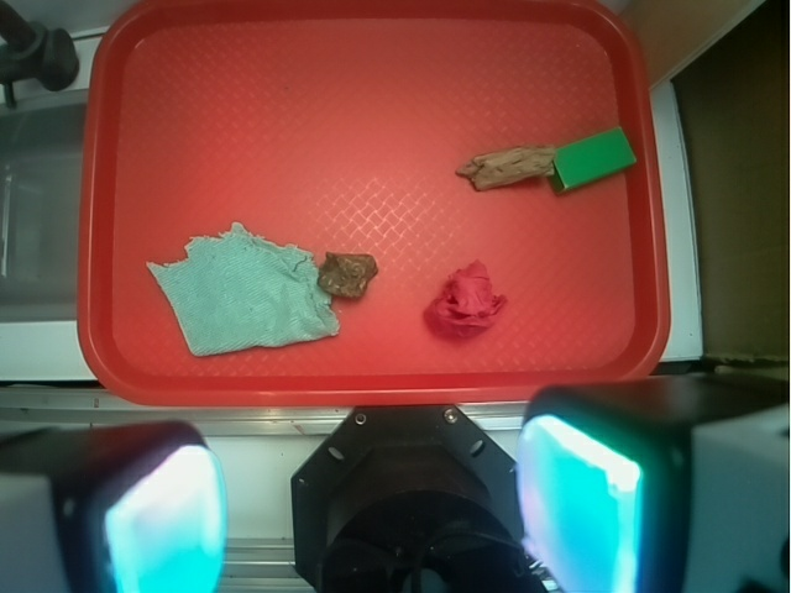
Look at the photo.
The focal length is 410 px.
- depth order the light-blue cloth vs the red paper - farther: The light-blue cloth.
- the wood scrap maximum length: 2.5 in.
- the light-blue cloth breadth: 4.0 in.
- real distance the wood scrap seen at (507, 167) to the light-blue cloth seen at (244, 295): 7.9 in.
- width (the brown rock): 1.4 in.
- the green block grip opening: 1.2 in.
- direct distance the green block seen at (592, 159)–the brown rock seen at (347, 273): 7.6 in.
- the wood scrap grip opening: 1.0 in.
